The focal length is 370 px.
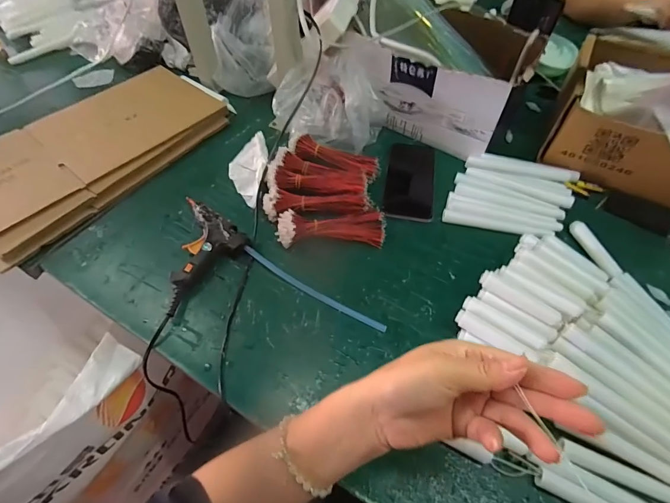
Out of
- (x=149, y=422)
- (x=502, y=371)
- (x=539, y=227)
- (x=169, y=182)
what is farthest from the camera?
(x=149, y=422)

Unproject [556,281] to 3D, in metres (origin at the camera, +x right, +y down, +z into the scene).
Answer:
(0.252, 0.034, 0.420)

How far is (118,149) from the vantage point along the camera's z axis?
0.595 m

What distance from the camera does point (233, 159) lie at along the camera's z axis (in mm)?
597

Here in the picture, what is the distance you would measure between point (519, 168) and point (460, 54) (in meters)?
0.216

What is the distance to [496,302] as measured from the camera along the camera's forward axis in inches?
16.47

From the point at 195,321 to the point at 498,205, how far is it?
44.1cm

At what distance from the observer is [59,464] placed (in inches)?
18.41

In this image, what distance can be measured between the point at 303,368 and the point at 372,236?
19.3cm

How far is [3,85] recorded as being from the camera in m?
0.763

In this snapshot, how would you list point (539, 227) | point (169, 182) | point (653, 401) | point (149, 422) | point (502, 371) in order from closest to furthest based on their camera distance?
point (502, 371), point (653, 401), point (539, 227), point (169, 182), point (149, 422)

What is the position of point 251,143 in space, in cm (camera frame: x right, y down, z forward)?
(-13.8, -17.9, 61.2)

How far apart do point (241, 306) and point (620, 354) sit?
0.417 metres

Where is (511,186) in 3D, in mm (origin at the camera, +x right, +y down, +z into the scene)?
(267, -98, 560)

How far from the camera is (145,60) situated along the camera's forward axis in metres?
0.725

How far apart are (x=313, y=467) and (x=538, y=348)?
0.856 feet

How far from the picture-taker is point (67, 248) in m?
0.501

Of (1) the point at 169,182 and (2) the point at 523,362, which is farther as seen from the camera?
(1) the point at 169,182

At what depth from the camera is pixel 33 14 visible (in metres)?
0.821

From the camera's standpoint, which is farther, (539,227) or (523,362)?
(539,227)

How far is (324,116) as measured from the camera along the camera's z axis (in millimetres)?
582

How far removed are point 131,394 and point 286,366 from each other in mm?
306
